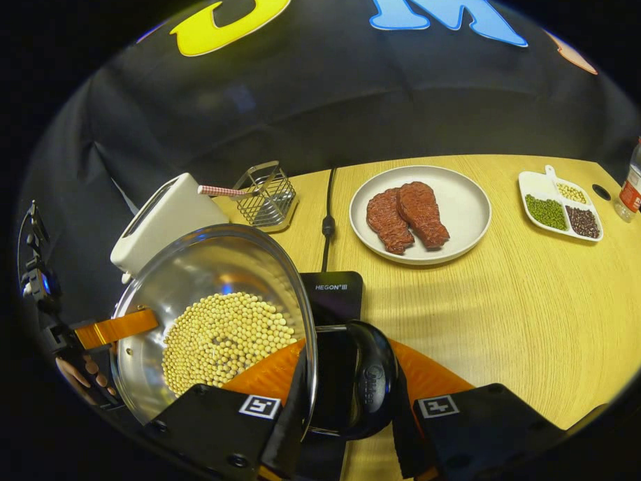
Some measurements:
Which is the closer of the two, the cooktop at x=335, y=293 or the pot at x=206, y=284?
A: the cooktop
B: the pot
A
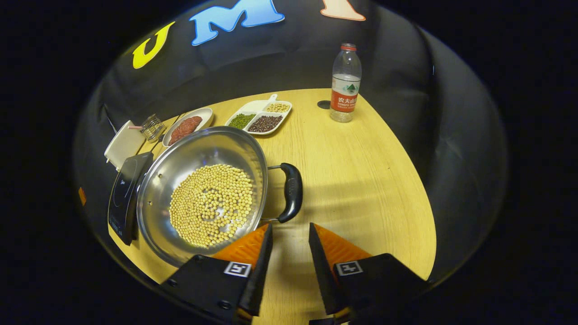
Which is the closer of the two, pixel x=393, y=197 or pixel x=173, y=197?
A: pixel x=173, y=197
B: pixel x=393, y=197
B
